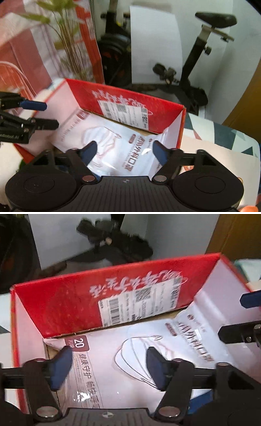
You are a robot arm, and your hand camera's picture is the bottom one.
What is the range offset of point (203, 263) behind point (13, 352)?
=> 0.131 m
Camera-to-point (242, 298) range?
=> 0.245 m
In the actual world, the red cardboard box located at (68, 297) is how far from point (13, 345)?
=> 0.100 m
Depth of the red cardboard box located at (68, 297) from the viewer?
=> 0.251 m
Compare the depth of point (13, 345) and point (137, 374). Which is farther?
=> point (137, 374)
In this picture, how far from the camera is point (83, 393)?
=> 0.224 m
Please give distance of point (137, 374) from point (203, 263).
=> 0.192 m
